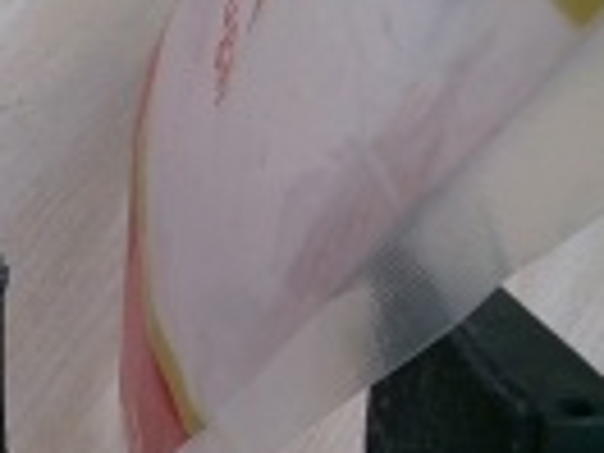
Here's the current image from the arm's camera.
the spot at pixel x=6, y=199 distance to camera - 19 cm.
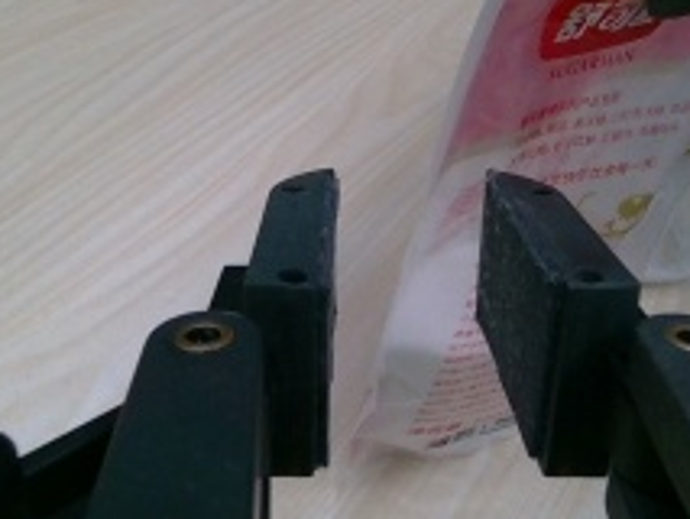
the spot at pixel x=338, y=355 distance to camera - 27 cm.
